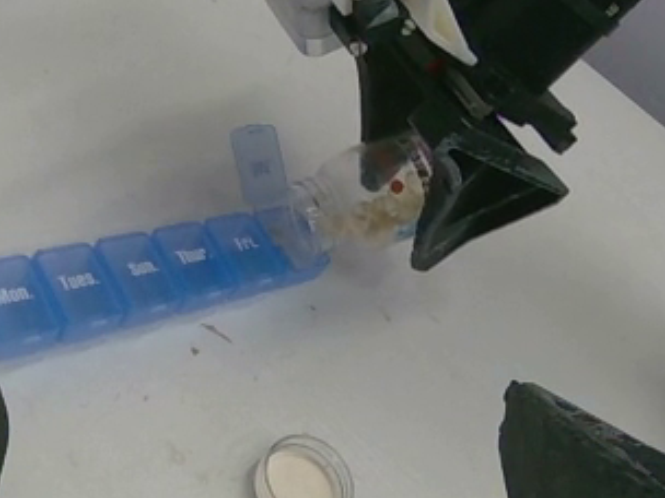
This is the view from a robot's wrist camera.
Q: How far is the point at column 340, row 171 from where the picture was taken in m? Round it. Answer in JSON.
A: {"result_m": 0.40}
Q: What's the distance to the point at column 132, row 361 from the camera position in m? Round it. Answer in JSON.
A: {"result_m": 0.35}
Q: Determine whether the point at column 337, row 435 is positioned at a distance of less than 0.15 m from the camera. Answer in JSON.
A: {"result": false}
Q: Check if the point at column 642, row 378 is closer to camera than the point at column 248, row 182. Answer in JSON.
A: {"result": false}
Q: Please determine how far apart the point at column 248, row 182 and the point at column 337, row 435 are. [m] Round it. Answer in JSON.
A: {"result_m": 0.13}
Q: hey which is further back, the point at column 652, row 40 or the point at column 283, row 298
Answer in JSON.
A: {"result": "point at column 652, row 40"}
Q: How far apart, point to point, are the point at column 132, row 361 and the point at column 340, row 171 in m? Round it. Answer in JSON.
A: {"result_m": 0.13}
